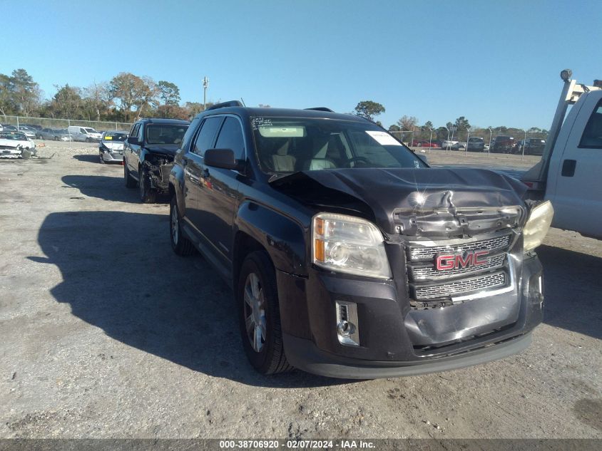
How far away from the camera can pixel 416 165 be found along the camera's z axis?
4110mm

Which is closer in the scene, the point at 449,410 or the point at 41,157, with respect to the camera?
the point at 449,410

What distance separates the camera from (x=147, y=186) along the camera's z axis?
9794 mm

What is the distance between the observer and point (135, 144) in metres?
10.6

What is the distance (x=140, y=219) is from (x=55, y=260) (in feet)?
9.30

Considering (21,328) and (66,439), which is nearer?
(66,439)

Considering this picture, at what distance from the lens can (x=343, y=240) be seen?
2.46 meters

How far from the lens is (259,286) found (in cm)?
308

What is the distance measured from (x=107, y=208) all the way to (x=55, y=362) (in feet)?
22.2

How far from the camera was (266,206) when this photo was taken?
3053 mm

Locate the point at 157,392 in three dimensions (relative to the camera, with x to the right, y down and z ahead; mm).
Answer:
(-923, 1077, 2931)

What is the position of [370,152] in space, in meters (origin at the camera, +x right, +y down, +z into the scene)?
(0.62, -0.66, 4.09)

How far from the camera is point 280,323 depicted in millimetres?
2748

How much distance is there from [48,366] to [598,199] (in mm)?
5489

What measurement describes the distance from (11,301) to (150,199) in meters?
5.89

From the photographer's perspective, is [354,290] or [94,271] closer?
[354,290]

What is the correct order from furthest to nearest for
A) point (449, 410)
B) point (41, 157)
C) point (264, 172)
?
point (41, 157)
point (264, 172)
point (449, 410)

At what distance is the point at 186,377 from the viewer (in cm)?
313

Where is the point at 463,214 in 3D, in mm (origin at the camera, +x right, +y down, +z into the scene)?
(928, -61, 2608)

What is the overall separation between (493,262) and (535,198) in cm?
330

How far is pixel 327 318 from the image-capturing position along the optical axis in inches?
95.6

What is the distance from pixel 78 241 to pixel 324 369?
533 centimetres

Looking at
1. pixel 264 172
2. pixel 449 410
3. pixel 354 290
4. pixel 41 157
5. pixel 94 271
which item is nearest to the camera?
pixel 354 290
